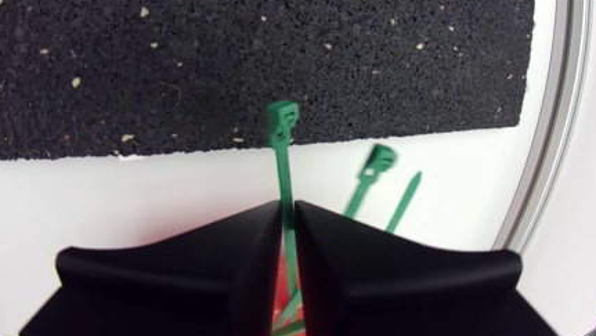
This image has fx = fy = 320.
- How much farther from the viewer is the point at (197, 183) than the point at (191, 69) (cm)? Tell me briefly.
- My estimate is 3.9 cm.
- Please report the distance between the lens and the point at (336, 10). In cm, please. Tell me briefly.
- Around 14.3 cm.
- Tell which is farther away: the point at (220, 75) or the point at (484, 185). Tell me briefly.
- The point at (484, 185), I'd say.
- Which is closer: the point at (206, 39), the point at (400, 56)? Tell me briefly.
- The point at (206, 39) is nearer the lens.
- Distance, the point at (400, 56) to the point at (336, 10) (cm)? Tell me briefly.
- I get 4.9 cm.
